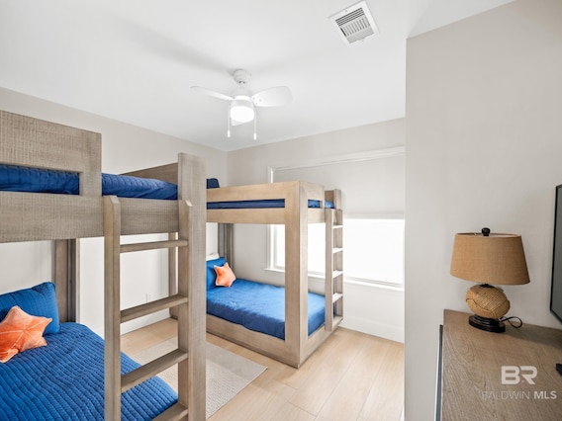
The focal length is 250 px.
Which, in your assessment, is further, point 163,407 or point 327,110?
point 327,110

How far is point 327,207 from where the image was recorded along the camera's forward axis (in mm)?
3147

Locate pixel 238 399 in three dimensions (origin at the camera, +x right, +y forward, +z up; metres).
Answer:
(-0.35, 2.04, -1.56)

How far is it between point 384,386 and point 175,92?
330cm

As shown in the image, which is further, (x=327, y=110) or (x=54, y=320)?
(x=327, y=110)

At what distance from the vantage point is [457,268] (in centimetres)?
131

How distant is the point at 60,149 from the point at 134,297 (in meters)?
2.67

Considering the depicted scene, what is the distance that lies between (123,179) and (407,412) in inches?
88.8

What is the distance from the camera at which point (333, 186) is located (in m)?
3.48

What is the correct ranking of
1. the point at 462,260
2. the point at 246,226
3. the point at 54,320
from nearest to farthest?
1. the point at 462,260
2. the point at 54,320
3. the point at 246,226

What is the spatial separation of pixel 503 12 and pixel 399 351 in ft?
9.81

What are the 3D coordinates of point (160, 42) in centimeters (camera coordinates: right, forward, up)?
(-81, 164, 113)

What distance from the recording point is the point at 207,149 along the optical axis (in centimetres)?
410

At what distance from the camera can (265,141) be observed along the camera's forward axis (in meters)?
3.96

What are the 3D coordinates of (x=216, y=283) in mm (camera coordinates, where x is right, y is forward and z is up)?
(-976, 3683, -1083)

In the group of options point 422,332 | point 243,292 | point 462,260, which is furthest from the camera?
point 243,292

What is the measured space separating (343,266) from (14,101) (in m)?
3.97

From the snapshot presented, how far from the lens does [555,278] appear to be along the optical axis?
4.05 feet

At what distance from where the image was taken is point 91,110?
264 centimetres

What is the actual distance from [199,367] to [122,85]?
237 cm

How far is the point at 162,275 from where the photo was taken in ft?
11.2

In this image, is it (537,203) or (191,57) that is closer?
(537,203)

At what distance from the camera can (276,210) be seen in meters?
2.58
